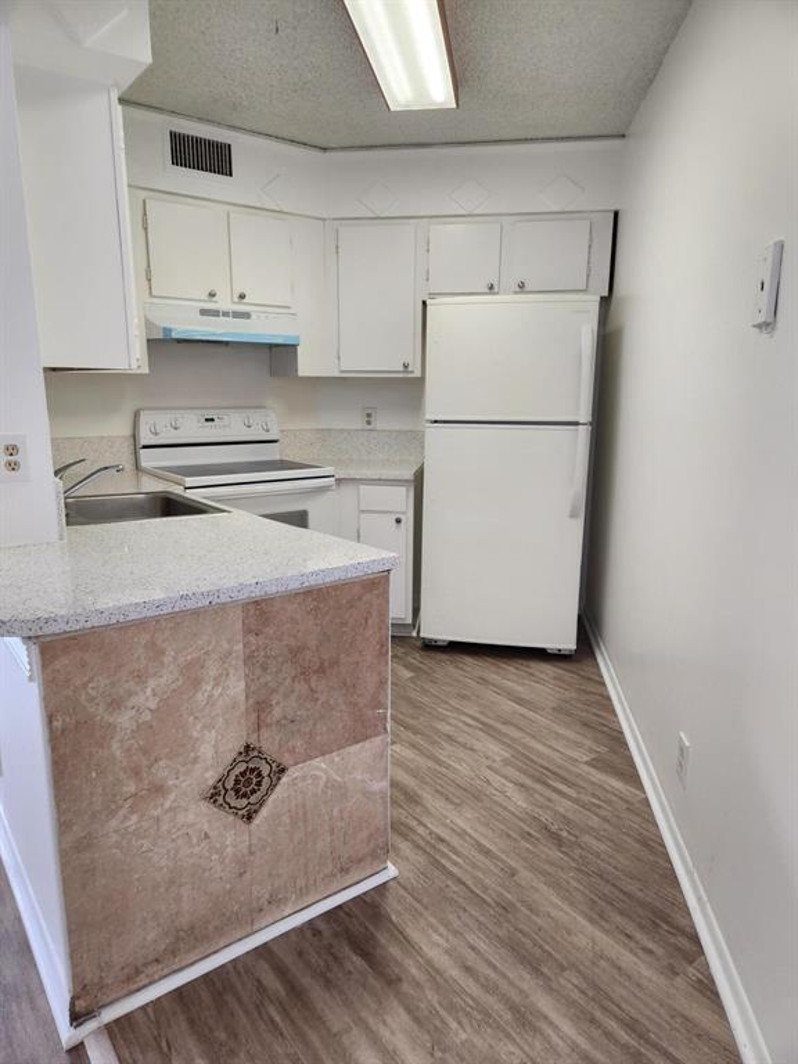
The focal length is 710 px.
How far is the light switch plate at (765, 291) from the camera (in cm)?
140.9
